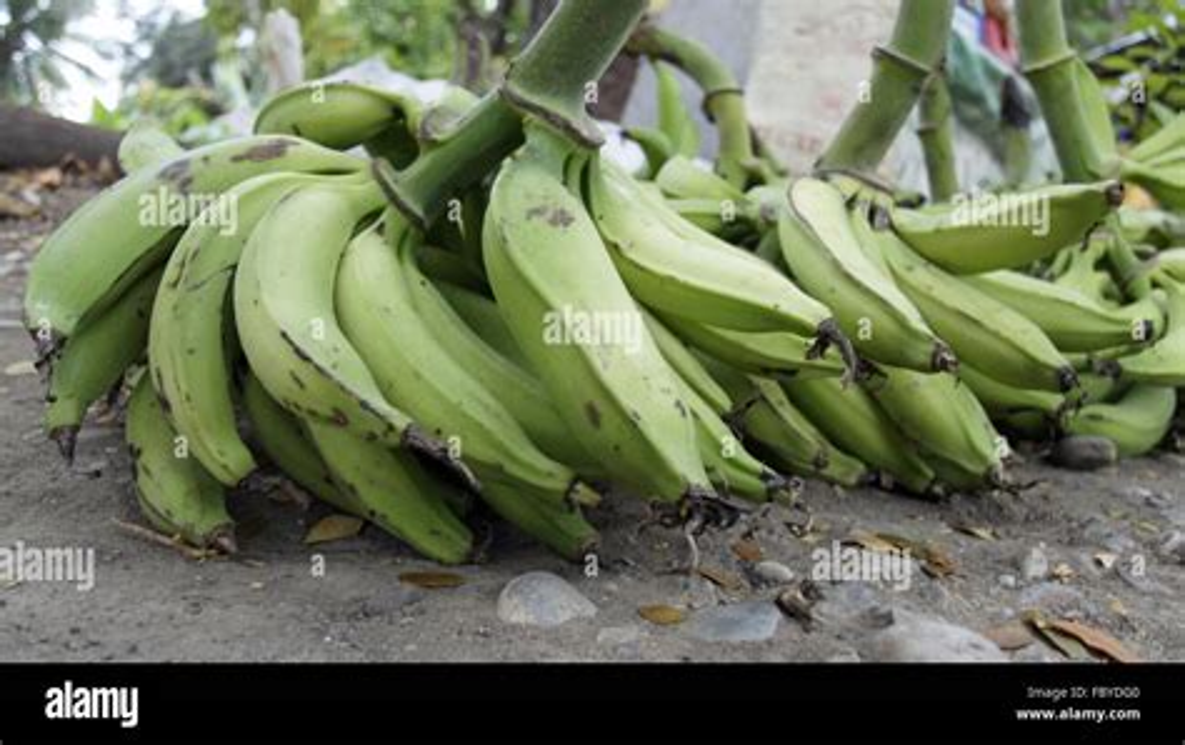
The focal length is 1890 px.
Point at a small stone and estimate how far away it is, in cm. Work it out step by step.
Location: (931, 643)
Edges: (871, 638), (1003, 653)
Span in the image = sqrt((1003 - 871)**2 + (653 - 638)**2) = 133 px
True span ~ 7.5 cm
Depth = focal length * true span / span in the image = 1890 * 7.5 / 133 = 106.6 cm
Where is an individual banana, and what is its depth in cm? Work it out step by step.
Location: (593, 296)
Edges: (508, 161), (668, 496)
Span in the image = sqrt((668 - 508)**2 + (496 - 161)**2) = 371 px
True span ~ 21.1 cm
Depth = focal length * true span / span in the image = 1890 * 21.1 / 371 = 107.5 cm
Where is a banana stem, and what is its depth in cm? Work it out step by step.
Location: (713, 98)
Edges: (648, 23), (758, 173)
Span in the image = sqrt((758 - 648)**2 + (173 - 23)**2) = 186 px
True span ~ 17.1 cm
Depth = focal length * true span / span in the image = 1890 * 17.1 / 186 = 173.8 cm
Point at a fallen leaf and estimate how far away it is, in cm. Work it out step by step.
Location: (1096, 641)
Edges: (1051, 621), (1138, 661)
Span in the image = sqrt((1138 - 1051)**2 + (661 - 621)**2) = 96 px
True span ~ 5.9 cm
Depth = focal length * true span / span in the image = 1890 * 5.9 / 96 = 116.2 cm
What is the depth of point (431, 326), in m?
1.165
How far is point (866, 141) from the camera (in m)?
1.405
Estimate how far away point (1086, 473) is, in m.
1.609
